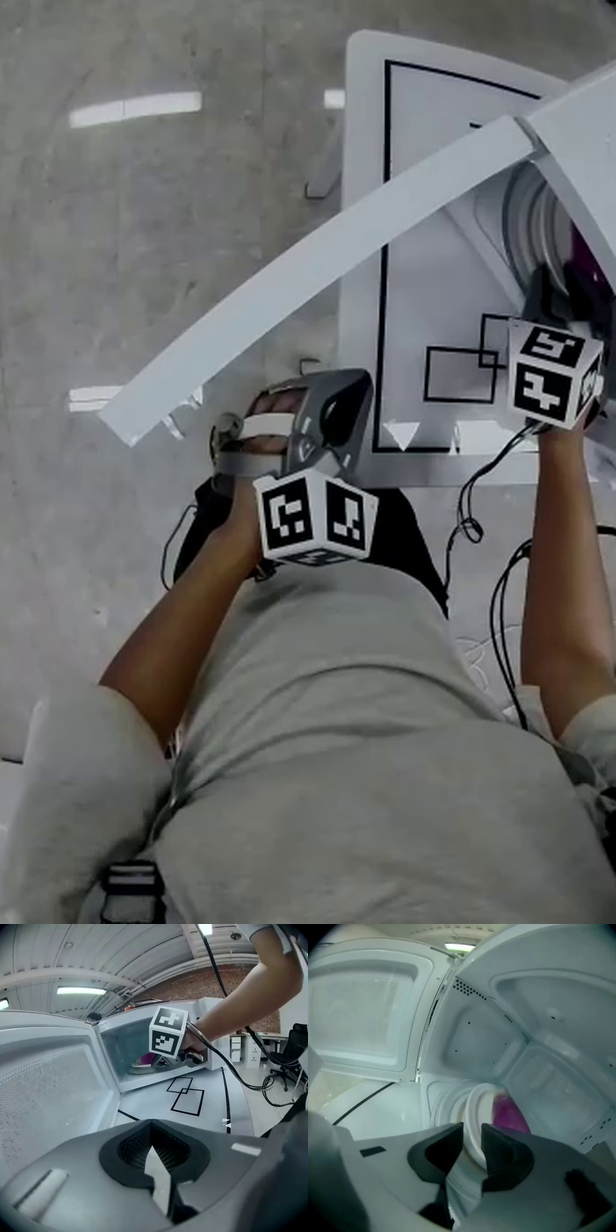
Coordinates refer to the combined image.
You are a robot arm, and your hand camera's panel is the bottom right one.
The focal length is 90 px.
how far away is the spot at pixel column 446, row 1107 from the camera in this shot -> 13 cm.
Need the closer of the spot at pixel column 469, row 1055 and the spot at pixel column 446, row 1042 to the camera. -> The spot at pixel column 446, row 1042.
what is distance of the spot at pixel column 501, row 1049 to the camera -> 22 cm.
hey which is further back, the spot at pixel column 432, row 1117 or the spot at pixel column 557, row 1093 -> The spot at pixel column 557, row 1093.
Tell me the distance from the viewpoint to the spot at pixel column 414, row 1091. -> 19 cm.
